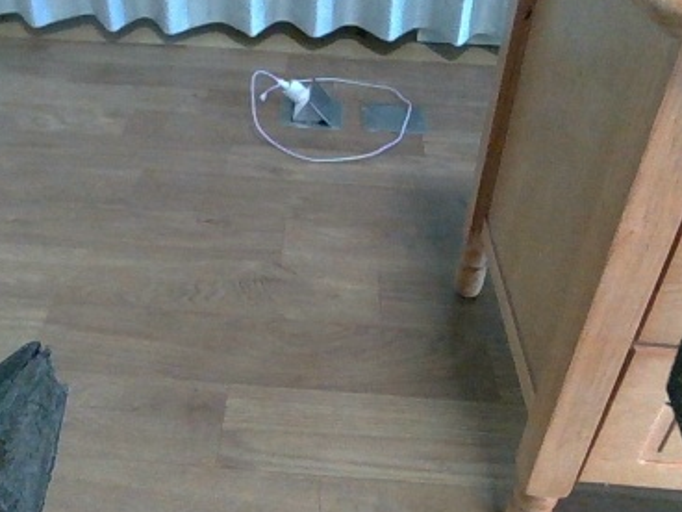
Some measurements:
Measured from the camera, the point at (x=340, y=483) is 29.3 inches away.
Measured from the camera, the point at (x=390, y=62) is 65.4 inches away.
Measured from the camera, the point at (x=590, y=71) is 21.2 inches away.
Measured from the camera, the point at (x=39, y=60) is 59.9 inches away.
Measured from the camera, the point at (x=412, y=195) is 47.5 inches away.
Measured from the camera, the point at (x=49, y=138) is 49.6 inches away.
